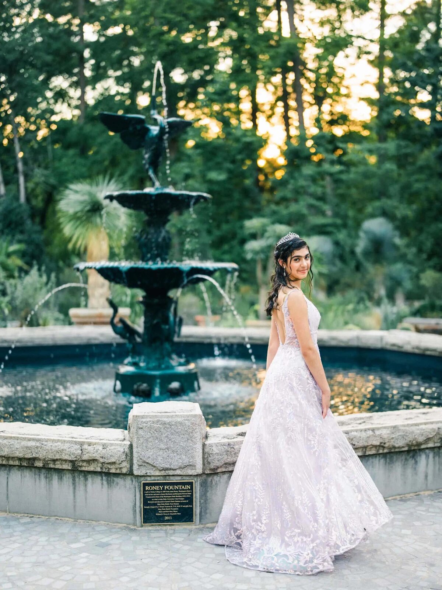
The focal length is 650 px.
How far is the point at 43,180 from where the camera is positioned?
23.2m

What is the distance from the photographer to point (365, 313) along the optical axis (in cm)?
1605

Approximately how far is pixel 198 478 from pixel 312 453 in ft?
2.87

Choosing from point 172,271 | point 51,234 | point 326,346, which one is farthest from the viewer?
point 51,234

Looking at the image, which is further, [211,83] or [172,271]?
[211,83]

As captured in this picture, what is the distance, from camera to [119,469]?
428 centimetres

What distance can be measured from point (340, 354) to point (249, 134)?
1067 cm

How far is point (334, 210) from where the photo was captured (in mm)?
22297

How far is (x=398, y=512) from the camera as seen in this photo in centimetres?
451

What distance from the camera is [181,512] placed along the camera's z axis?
169 inches

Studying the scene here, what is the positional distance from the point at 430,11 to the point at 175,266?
19062mm

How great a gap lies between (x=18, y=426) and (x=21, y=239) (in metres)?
16.5

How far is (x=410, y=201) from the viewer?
71.8 ft

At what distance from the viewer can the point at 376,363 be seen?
9.84 metres

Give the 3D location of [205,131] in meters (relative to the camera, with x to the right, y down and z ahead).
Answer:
(-0.47, -4.91, 19.66)

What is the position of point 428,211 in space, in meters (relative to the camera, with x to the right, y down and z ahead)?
(6.63, -2.67, 20.78)

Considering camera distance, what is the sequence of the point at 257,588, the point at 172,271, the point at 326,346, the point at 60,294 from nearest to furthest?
the point at 257,588 → the point at 172,271 → the point at 326,346 → the point at 60,294

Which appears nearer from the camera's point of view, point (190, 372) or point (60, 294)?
point (190, 372)

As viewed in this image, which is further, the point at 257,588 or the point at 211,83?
the point at 211,83

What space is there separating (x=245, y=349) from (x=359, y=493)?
22.5 feet

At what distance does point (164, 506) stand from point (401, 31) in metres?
21.2

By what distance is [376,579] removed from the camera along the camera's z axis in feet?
11.5

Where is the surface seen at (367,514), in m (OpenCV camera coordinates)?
(0.86, 1.29, 3.83)
